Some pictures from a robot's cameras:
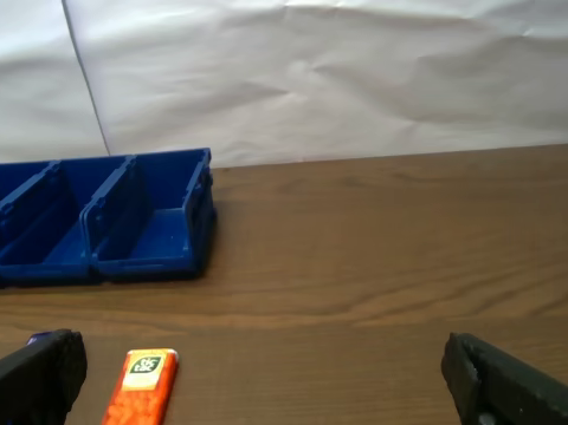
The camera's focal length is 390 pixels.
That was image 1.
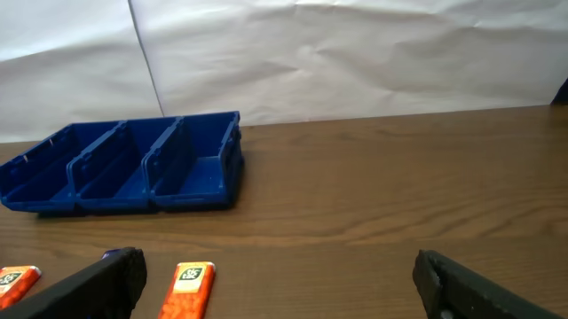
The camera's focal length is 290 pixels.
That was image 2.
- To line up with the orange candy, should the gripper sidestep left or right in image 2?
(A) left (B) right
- A
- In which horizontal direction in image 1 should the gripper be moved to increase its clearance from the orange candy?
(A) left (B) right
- B
